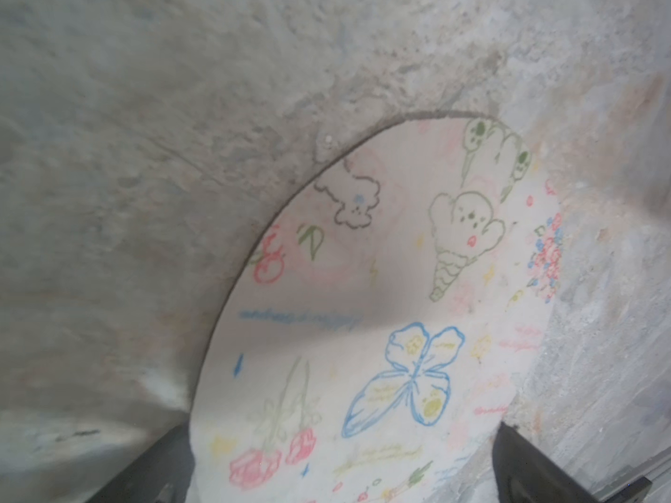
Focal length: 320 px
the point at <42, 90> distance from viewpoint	2 in
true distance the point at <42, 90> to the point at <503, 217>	5 in
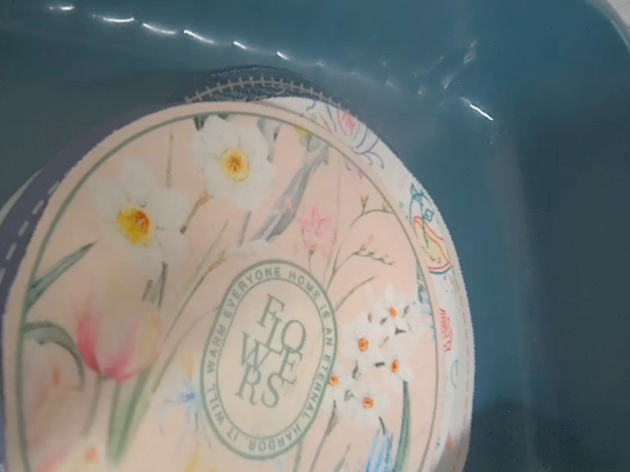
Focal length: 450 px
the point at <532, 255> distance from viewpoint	11 in
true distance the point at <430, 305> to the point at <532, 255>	4 in
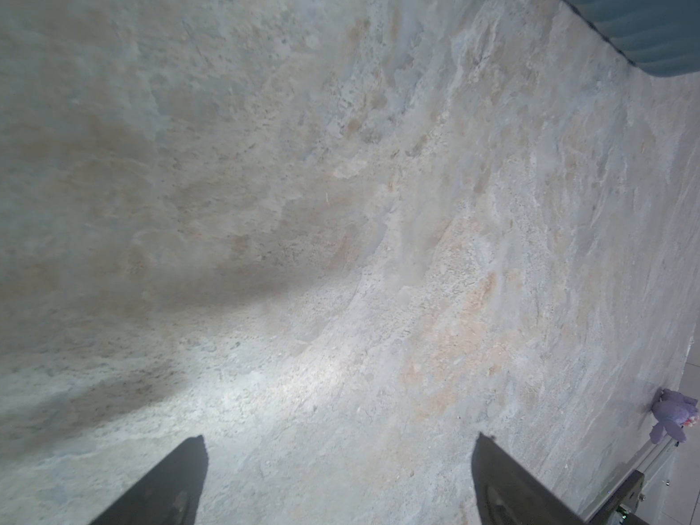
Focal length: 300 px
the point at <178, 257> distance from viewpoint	4 in
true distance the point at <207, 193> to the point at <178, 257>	1 in
